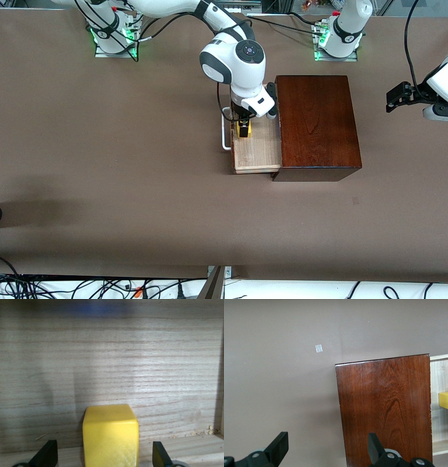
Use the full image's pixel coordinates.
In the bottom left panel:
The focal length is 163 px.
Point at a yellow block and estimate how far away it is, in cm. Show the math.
Position in the image: (110, 436)
Edge pixels: (82, 440), (138, 436)
Span in the image = √((138 − 82)² + (440 − 436)²) = 56 px
Real span ≈ 5.0 cm
Distance from the camera = focal length × real span / span in the image = 163 × 5.0 / 56 = 14.6 cm
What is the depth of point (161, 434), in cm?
20.1
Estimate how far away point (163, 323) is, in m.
0.177
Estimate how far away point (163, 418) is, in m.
0.197
